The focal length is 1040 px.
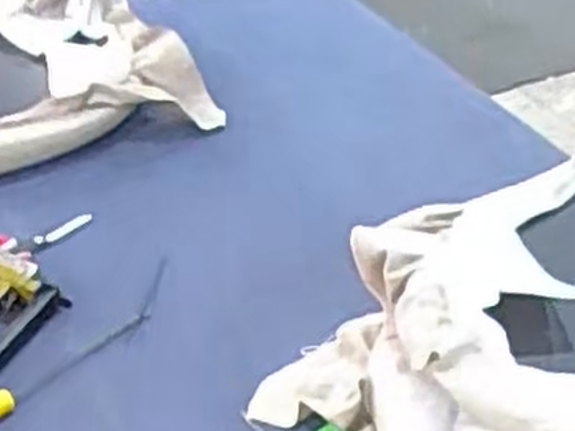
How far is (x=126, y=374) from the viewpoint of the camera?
1112mm

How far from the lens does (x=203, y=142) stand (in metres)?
1.524

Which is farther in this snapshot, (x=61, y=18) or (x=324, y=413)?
(x=61, y=18)

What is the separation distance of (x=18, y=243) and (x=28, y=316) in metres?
0.141

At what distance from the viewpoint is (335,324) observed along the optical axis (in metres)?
1.164

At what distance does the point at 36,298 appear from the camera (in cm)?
118.7

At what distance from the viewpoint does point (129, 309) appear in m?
1.183

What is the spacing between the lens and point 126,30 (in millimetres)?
1667

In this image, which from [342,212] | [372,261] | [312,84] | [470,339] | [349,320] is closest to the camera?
[470,339]

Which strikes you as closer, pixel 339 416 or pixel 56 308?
pixel 339 416

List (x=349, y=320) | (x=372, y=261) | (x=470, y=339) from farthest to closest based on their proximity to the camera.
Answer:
(x=349, y=320) > (x=372, y=261) > (x=470, y=339)

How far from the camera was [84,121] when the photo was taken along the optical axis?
1.470 m

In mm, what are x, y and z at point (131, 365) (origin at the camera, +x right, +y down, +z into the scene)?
(-168, 161, 1121)

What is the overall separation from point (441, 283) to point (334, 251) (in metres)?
0.364

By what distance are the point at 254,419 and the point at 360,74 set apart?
0.736 m

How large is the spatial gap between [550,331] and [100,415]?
454 mm

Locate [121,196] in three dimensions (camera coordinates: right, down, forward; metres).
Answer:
(-0.229, -0.026, 1.432)

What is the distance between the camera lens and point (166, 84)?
5.038 feet

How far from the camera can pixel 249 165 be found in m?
1.515

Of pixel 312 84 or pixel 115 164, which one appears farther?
pixel 312 84

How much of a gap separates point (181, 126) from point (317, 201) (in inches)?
9.36

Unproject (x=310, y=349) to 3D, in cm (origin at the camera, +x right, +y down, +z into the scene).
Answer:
(2.5, 14.4, 113.1)

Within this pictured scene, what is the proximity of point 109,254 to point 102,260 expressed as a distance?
1.3 cm
